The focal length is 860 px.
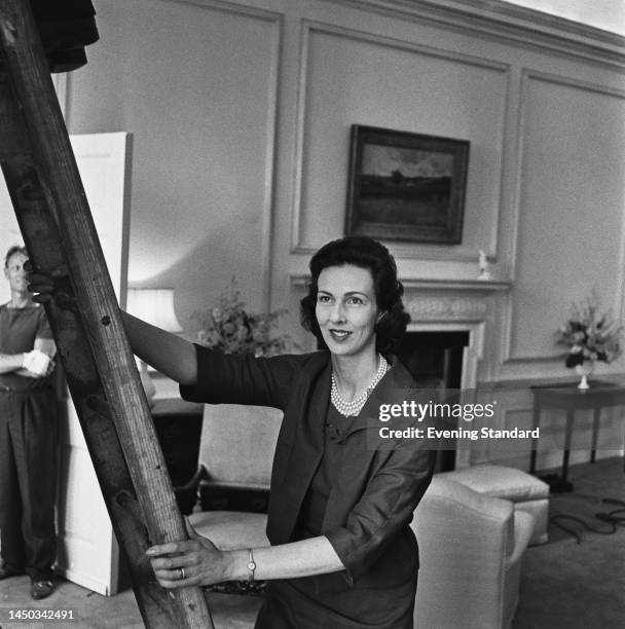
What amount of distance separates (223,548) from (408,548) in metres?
2.13

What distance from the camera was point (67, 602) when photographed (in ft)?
13.6

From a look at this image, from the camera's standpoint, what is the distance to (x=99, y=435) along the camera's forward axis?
1.03 meters

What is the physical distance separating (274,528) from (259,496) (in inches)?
104

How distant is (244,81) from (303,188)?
2.67 feet

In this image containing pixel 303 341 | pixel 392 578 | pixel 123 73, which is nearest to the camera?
pixel 392 578

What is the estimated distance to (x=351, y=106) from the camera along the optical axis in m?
6.06

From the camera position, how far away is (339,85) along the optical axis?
5988mm

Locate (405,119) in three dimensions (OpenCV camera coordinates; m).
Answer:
(0.69, -1.44, 6.36)

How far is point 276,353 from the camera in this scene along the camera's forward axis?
5281 millimetres

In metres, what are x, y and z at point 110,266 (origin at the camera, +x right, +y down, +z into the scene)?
(-0.98, -0.23, 4.18)

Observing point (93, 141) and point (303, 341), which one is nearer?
point (93, 141)

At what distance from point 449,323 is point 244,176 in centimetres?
211

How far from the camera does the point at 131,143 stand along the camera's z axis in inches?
163

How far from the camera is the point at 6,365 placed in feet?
13.7

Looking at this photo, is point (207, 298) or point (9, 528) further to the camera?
point (207, 298)

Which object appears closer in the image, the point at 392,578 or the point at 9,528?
the point at 392,578

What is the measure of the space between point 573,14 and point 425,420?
644 cm

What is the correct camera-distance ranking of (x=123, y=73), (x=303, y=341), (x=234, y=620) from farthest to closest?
(x=303, y=341)
(x=123, y=73)
(x=234, y=620)

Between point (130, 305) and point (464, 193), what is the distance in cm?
296

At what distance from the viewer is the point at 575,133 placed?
295 inches

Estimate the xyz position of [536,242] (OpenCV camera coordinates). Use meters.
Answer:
(1.90, -0.62, 7.33)

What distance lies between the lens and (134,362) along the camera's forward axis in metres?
1.03
